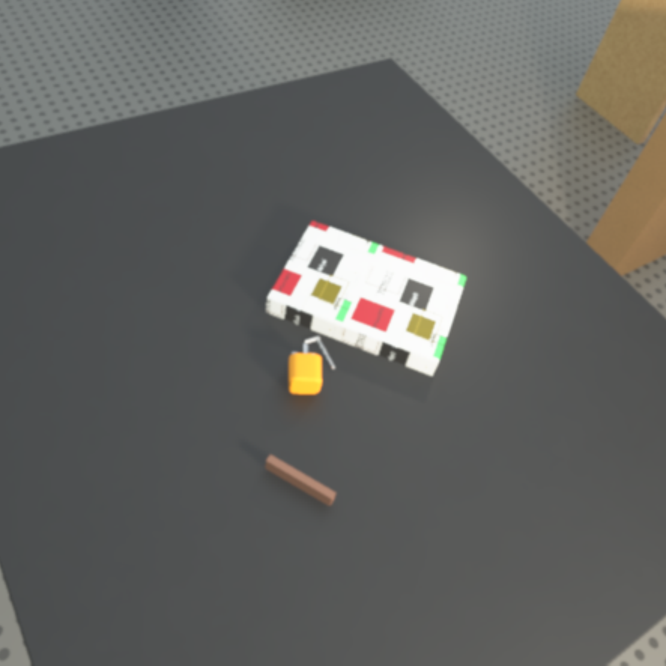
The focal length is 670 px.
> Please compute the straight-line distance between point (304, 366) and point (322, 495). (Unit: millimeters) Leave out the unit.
153
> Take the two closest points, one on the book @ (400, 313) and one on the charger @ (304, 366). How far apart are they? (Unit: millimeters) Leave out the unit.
39
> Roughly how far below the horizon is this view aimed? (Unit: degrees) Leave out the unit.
53
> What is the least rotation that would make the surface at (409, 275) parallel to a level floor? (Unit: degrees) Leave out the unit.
0
